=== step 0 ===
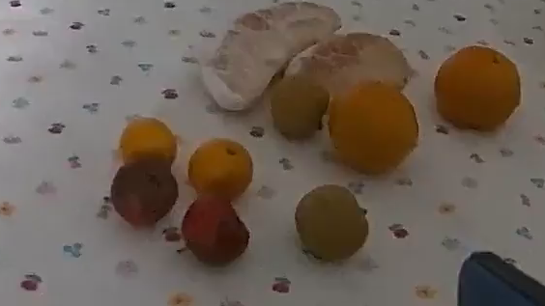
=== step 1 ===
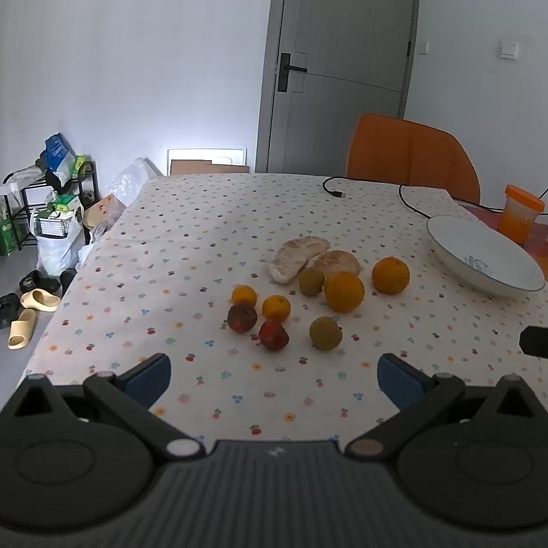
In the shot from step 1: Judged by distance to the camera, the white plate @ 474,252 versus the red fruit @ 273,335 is farther.
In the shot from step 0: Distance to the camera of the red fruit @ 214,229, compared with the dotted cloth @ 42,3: closer.
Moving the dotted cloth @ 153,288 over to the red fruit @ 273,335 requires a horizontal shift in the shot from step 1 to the right.
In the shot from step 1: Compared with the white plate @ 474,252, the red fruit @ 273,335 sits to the left in the photo.
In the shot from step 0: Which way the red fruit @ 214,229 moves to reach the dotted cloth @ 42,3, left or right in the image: left.
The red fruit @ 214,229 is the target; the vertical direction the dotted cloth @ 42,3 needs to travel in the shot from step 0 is down.
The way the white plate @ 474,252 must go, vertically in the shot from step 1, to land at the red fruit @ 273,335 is down.
